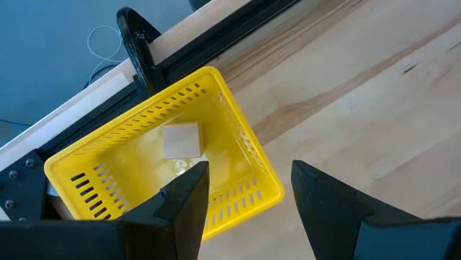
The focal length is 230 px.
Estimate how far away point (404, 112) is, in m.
0.21
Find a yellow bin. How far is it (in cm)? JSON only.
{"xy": [111, 170], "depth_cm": 22.0}
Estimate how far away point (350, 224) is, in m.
0.06
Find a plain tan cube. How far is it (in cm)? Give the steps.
Position in the image: (183, 139)
Endpoints: (164, 142), (202, 139)
Size in pixels = sqrt((202 - 164)^2 + (142 - 139)^2) = 38 px
True size: about 3.2 cm
Depth = focal length * true size / size in pixels = 230 * 3.2 / 38 = 19.4 cm
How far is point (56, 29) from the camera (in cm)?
100.4
